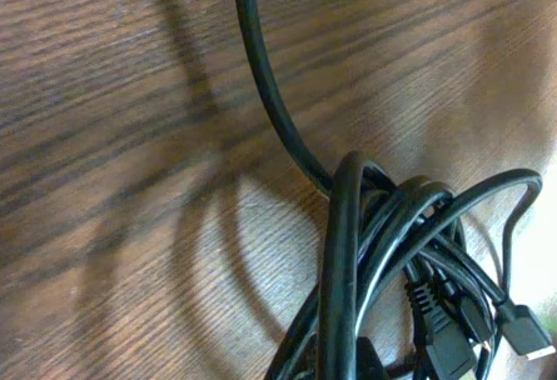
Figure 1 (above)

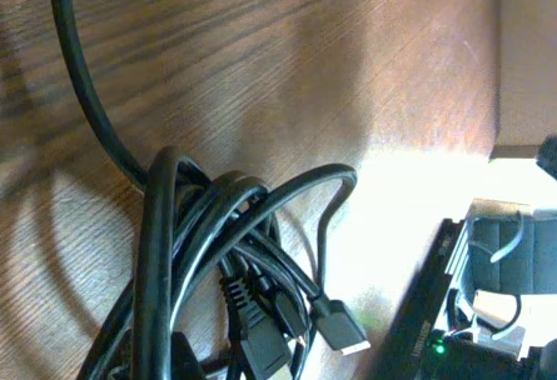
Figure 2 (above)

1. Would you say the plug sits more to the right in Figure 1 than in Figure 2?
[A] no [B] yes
B
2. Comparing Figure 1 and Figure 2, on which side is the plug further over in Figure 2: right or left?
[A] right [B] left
B
